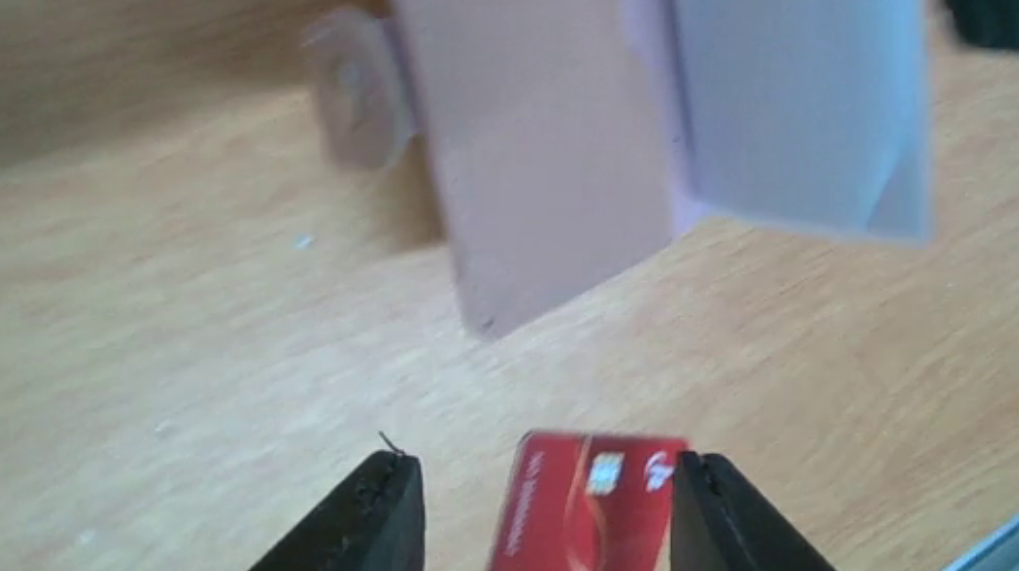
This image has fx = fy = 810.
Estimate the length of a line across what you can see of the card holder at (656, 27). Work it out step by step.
Actual span: about 11.1 cm
Edge pixels: (313, 53), (917, 8)
Span in the image = sqrt((917 - 313)^2 + (53 - 8)^2) = 606 px
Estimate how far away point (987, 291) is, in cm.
27.5
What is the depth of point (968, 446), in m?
0.290
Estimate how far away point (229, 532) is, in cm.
16.7
